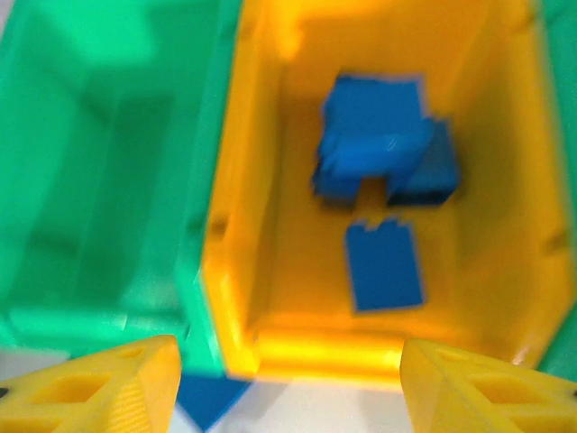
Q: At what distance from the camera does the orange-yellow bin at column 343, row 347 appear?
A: That's 14.2 cm.
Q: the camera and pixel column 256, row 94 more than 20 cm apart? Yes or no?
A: no
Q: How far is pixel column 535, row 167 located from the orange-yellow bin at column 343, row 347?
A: 9.8 cm or so.
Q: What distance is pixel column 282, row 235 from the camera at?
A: Maybe 20.3 cm.
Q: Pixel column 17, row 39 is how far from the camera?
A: Its depth is about 16.7 cm.
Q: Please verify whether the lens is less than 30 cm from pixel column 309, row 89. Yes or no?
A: yes
